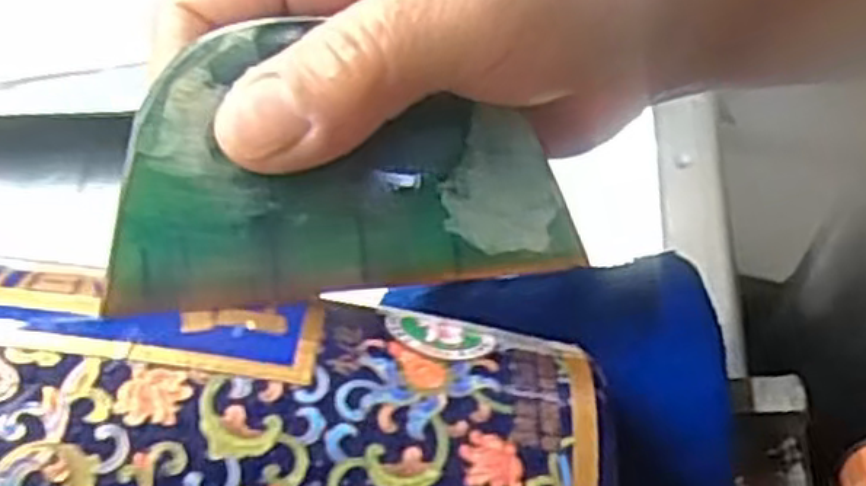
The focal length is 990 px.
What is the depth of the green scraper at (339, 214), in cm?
20.1
